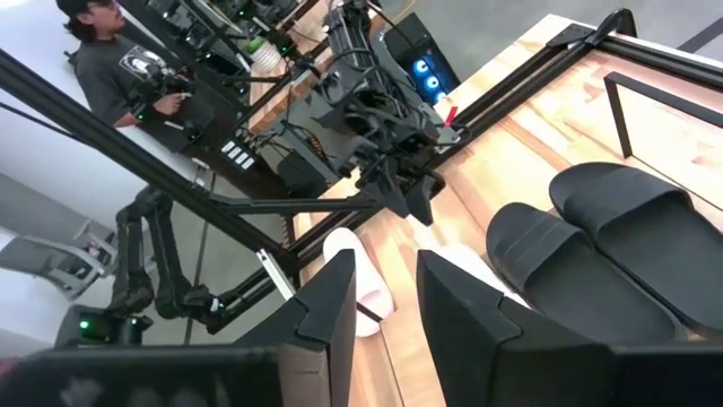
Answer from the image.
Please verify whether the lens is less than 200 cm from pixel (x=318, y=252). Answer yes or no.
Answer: Yes.
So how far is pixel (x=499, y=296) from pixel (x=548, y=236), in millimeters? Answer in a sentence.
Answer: The segment joining pixel (x=499, y=296) and pixel (x=548, y=236) has a length of 368 mm.
